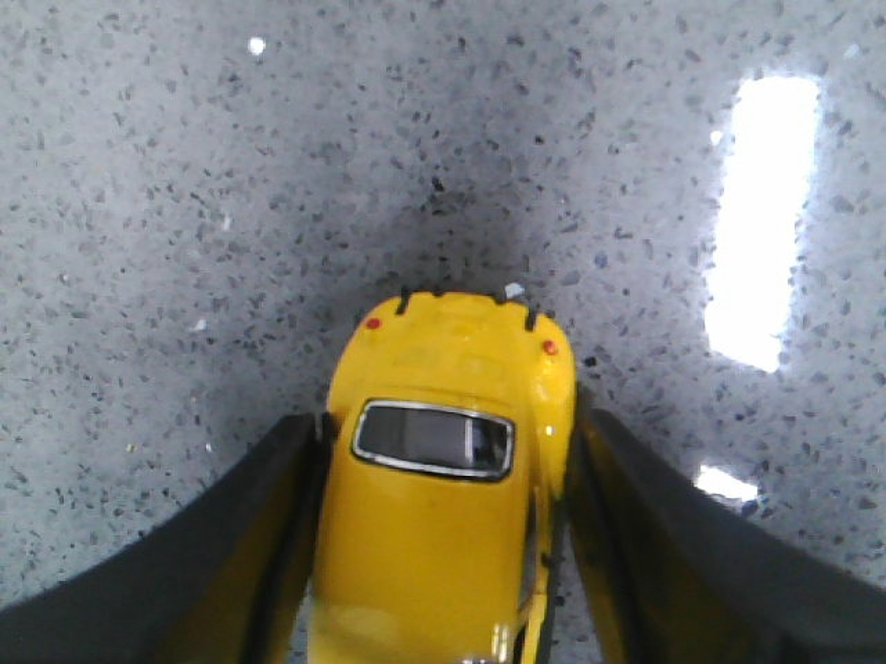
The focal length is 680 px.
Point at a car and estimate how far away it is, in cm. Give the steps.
Location: (453, 388)
Edge pixels: (330, 473), (563, 493)
Size in pixels = sqrt((563 - 330)^2 + (493 - 473)^2) = 234 px
Actual size ≈ 4.1 cm
Distance from the camera = focal length * actual size / size in pixels = 680 * 4.1 / 234 = 11.9 cm
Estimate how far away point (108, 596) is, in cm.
6.7
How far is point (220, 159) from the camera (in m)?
0.148
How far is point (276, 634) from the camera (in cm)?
9.5
